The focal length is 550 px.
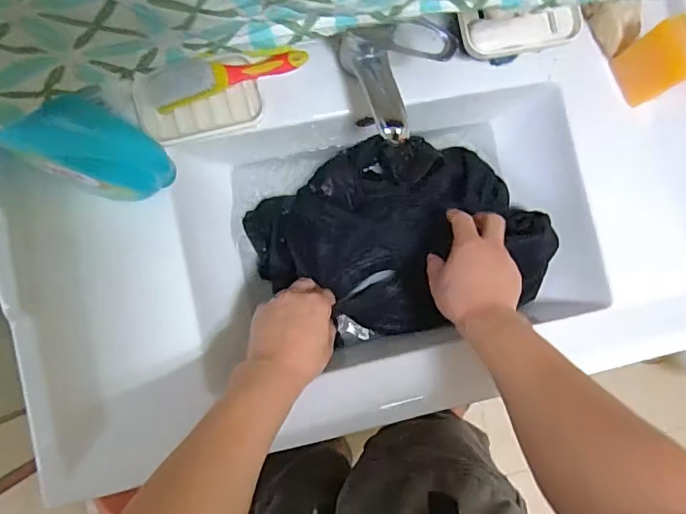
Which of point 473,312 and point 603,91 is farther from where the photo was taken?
point 603,91

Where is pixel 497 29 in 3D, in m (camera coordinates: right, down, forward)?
(0.168, -0.247, 0.582)

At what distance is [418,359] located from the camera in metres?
0.632

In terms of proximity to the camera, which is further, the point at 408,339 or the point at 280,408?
the point at 408,339

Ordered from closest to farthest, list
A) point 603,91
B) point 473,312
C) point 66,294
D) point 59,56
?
point 59,56
point 473,312
point 66,294
point 603,91

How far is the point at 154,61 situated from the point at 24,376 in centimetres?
39.0

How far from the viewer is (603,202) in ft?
2.307

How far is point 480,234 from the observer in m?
0.579

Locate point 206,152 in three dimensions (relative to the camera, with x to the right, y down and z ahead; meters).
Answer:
(-0.163, -0.125, 0.662)

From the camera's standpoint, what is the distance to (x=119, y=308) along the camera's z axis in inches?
23.44

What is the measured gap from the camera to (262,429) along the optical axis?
0.445m

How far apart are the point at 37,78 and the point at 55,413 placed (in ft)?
1.226

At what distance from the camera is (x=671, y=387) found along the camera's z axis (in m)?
1.515

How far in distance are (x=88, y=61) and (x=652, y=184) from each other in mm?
643

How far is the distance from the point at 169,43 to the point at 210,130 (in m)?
0.295

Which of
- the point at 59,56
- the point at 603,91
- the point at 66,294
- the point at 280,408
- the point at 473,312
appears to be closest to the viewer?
the point at 59,56

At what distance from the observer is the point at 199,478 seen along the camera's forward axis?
0.389 metres

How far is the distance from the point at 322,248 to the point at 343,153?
0.427 feet

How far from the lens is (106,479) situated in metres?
0.554

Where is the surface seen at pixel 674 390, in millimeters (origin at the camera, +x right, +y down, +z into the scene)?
(945, 381, 1512)

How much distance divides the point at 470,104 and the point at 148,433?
1.850 feet

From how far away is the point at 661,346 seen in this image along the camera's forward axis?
686 millimetres

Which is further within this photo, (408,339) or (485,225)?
(408,339)
